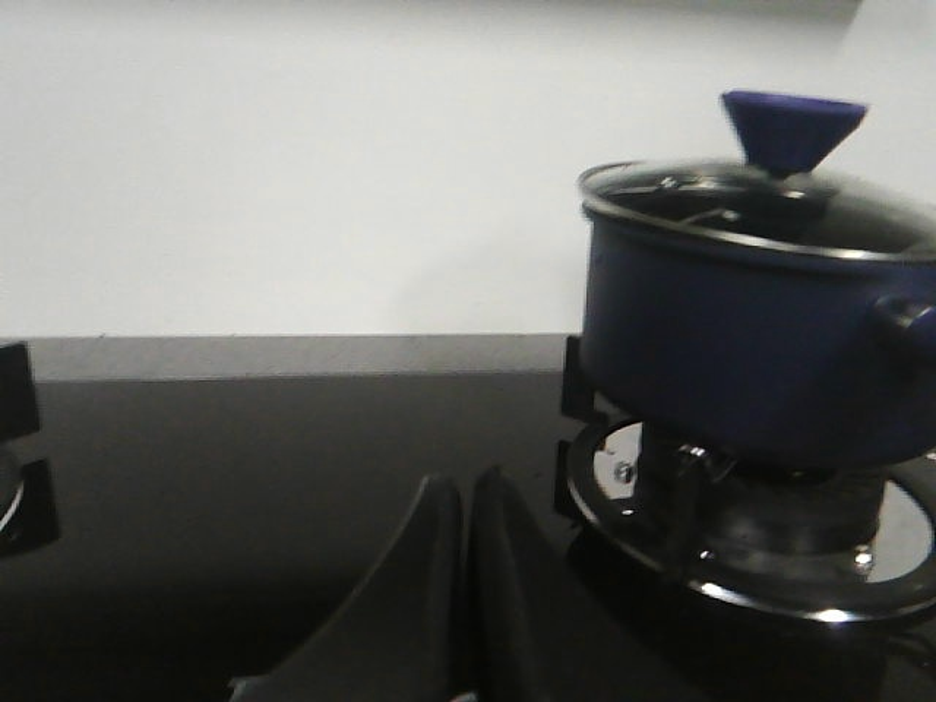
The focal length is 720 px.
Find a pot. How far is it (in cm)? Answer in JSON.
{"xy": [762, 299], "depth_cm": 25.7}
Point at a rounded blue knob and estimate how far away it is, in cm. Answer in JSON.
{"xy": [787, 132], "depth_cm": 28.8}
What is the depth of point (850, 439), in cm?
26.6
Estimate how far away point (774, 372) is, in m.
0.264
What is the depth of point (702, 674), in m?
0.262
